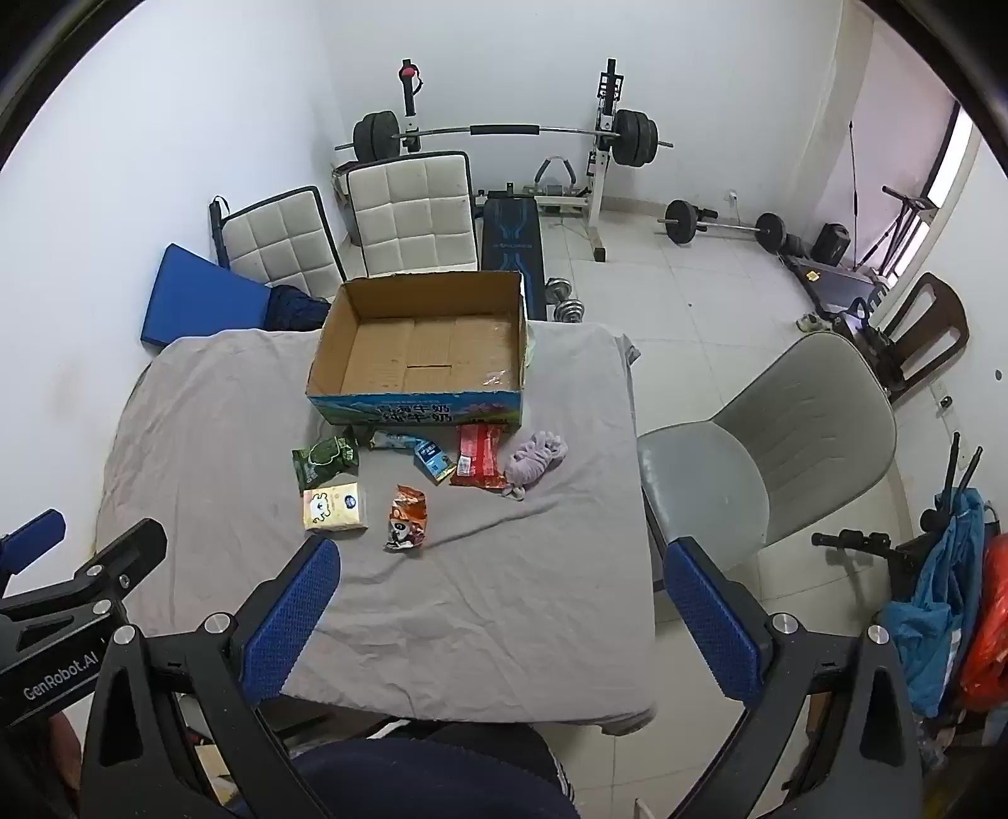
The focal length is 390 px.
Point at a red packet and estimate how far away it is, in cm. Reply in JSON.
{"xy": [477, 439], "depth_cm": 59.9}
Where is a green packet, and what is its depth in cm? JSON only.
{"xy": [316, 465], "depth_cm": 57.6}
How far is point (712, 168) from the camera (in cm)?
180.8
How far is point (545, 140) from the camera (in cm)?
176.4
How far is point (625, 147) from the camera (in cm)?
148.4
